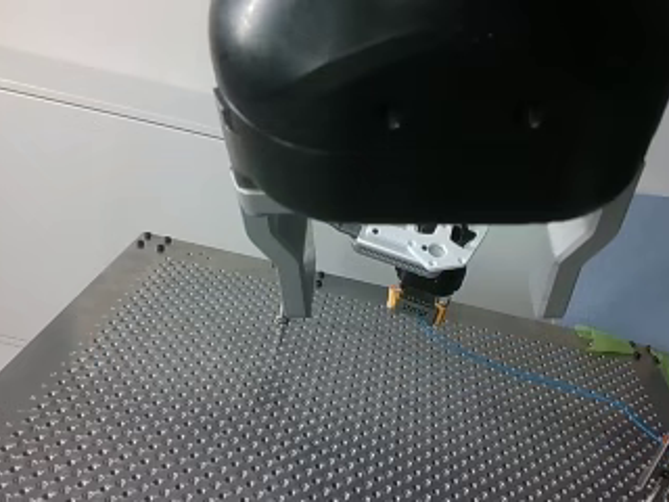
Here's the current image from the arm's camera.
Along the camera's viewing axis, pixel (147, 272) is 90.4 cm out.
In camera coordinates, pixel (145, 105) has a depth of 146.5 cm.
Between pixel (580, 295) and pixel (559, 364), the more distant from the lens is pixel (580, 295).
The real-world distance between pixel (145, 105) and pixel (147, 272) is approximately 68.4 cm.
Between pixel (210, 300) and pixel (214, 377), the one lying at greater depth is pixel (210, 300).
